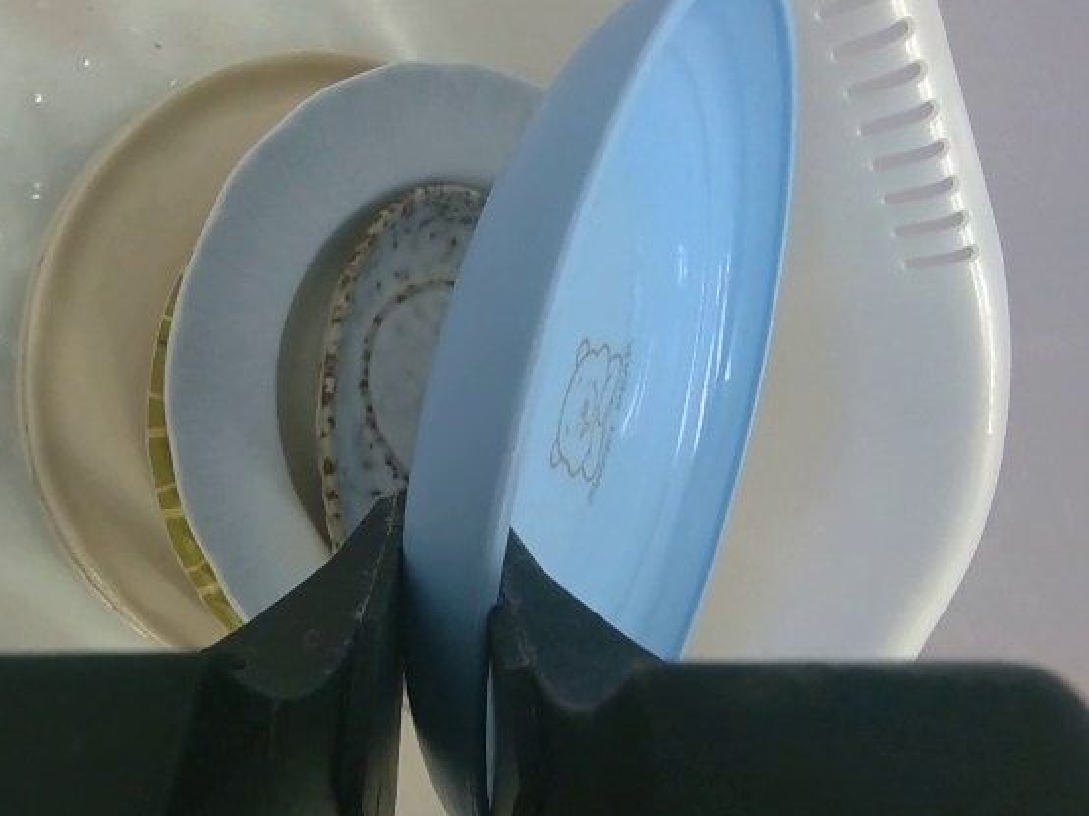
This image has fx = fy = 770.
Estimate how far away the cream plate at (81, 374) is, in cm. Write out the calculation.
Physical span ≈ 15.4 cm
Edges: (98, 591), (227, 70)
Span in pixels = √((227 − 98)² + (591 − 70)²) = 537 px
Distance from the camera = focal length × physical span / span in pixels = 770 × 15.4 / 537 = 22.1 cm
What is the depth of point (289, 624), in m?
0.088
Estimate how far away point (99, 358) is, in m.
0.210
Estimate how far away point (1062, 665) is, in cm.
44.2
